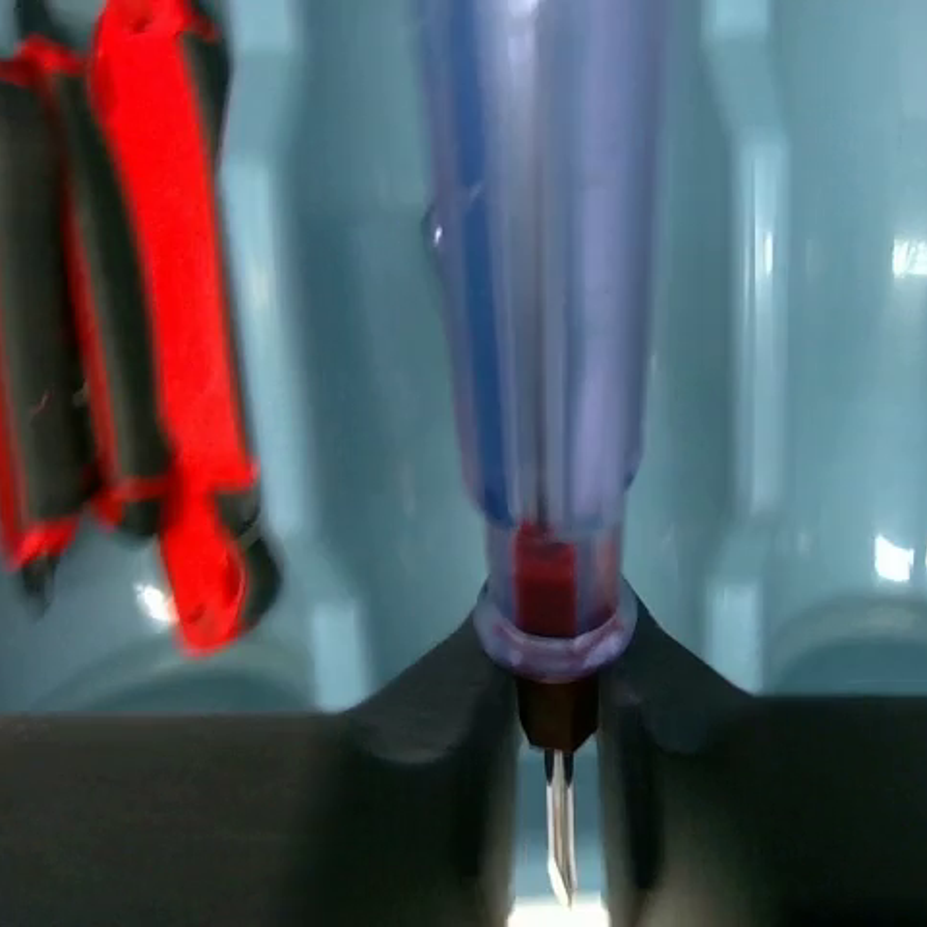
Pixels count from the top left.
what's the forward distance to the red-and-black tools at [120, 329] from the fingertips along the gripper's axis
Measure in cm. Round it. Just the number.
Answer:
9
